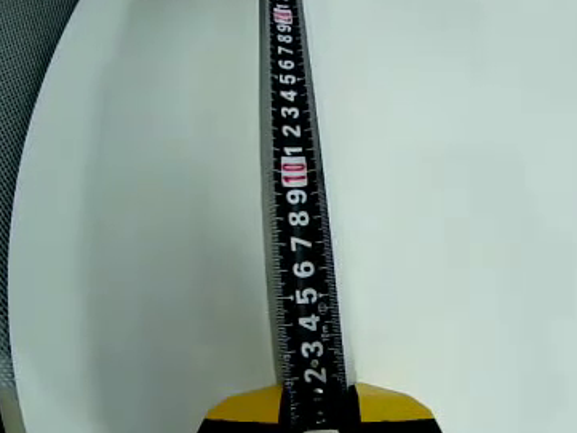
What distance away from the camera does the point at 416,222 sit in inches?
5.49

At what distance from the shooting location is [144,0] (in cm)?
20.0

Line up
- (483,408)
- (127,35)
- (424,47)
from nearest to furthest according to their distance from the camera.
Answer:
1. (483,408)
2. (424,47)
3. (127,35)

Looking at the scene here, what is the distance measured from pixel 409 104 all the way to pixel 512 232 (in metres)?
0.081

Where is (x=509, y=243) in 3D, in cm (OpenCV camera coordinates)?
(10.2, 1.2, 13.3)

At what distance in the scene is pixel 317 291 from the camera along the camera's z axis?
12.2 centimetres

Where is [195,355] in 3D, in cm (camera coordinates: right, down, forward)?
(-4.1, 5.9, 13.2)

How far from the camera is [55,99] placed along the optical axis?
18.2 cm

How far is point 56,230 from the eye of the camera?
154 millimetres

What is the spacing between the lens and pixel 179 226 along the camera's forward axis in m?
0.148

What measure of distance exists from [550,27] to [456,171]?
0.174m

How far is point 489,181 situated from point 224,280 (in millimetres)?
131

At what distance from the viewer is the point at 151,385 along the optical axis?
0.130 meters

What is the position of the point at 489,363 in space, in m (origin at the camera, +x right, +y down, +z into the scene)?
(0.088, 0.065, 0.120)

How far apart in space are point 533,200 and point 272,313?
0.137 m

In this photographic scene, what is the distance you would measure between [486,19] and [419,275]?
0.595 feet

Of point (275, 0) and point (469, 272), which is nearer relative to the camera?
point (469, 272)

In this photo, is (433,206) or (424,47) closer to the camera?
(433,206)

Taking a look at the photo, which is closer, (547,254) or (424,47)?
(547,254)

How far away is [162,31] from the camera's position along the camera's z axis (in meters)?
0.186

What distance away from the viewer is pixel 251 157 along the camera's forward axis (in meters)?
0.154

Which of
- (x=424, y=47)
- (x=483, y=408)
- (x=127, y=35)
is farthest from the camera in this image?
(x=127, y=35)

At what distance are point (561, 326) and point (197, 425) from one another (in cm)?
17.8
